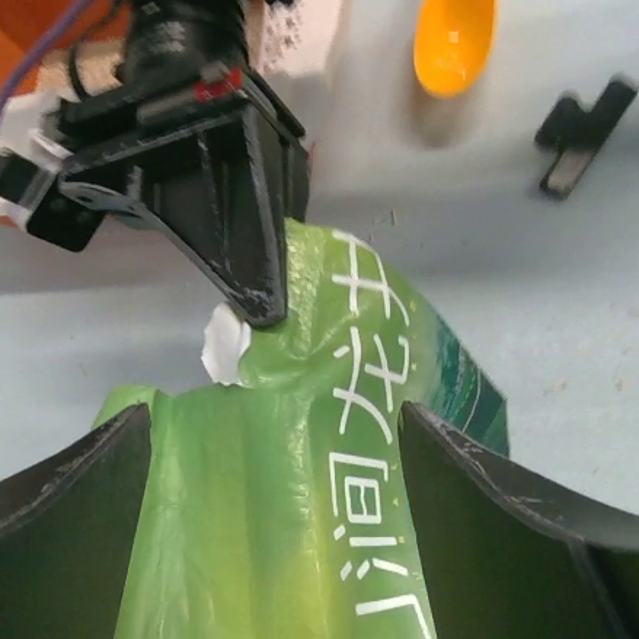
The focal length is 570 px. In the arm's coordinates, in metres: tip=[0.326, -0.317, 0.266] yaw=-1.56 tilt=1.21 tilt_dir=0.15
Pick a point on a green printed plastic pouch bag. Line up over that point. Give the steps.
Green printed plastic pouch bag: at (274, 561)
Spot straight below the gripper: (338, 423)
Gap right in the image ≈ -0.018 m
Gap up in the image ≈ -0.046 m
Image right, in the arm's axes = (cos(yaw), sin(yaw)) = (cos(-1.56), sin(-1.56)) = (0.011, -1.000)
Image up, in the arm's axes = (-sin(yaw), cos(yaw)) = (1.000, 0.011)
Move = gap right × image right + gap up × image up = -0.018 × (0.011, -1.000) + (-0.046) × (1.000, 0.011) = (-0.046, 0.017) m
Target = tip + move = (0.326, -0.317) + (-0.046, 0.017) = (0.280, -0.300) m
Length of the move = √((-0.046)² + 0.017²) = 0.049 m
Lined up already (within 0.02 m)? 0.049 ≥ 0.02, so no
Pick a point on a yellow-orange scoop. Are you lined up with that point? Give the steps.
Yellow-orange scoop: at (456, 29)
Spot straight below the gripper: (338, 423)
Gap right in the image ≈ 0.059 m
Gap up in the image ≈ 0.318 m
Image right, in the arm's axes = (cos(yaw), sin(yaw)) = (cos(-1.56), sin(-1.56)) = (0.011, -1.000)
Image up, in the arm's axes = (-sin(yaw), cos(yaw)) = (1.000, 0.011)
Move = gap right × image right + gap up × image up = 0.059 × (0.011, -1.000) + 0.318 × (1.000, 0.011) = (0.319, -0.056) m
Target = tip + move = (0.326, -0.317) + (0.319, -0.056) = (0.645, -0.373) m
Length of the move = √(0.319² + (-0.056)²) = 0.324 m
Lined up (within 0.02 m)? 0.324 ≥ 0.02, so no
